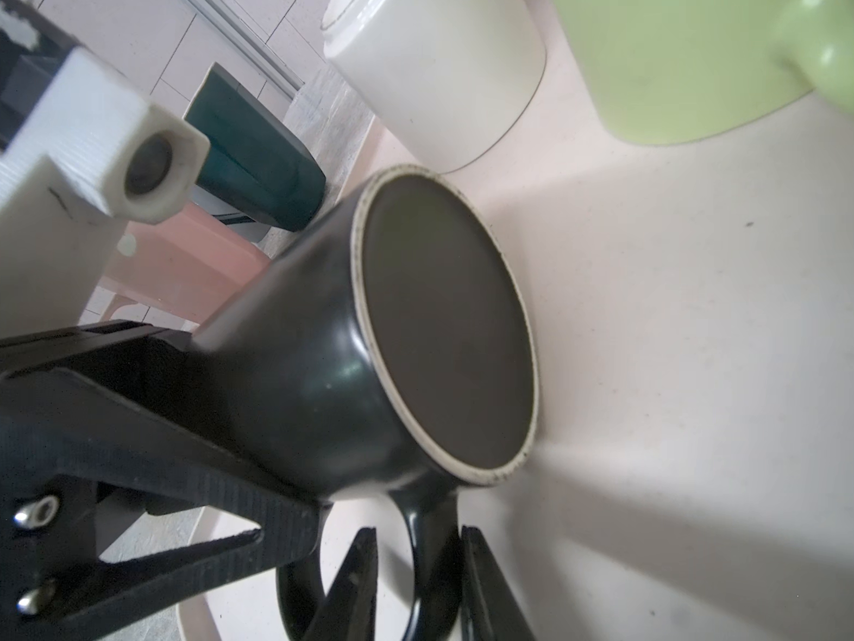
Q: Is a leftward sweep from the image centre the one that risks meeting the light green mug at (694,60)?
A: no
Q: If you cut the photo in half but wanted to keep the light green mug at (694,60), which half would you keep, left or right?
A: right
Q: Looking at a transparency of this image from the side where it reads correctly, is the handle at (835,23) to the left or right?
A: right
Q: If we cropped this photo down to only its right half, would the handle at (835,23) still be in it?
A: yes
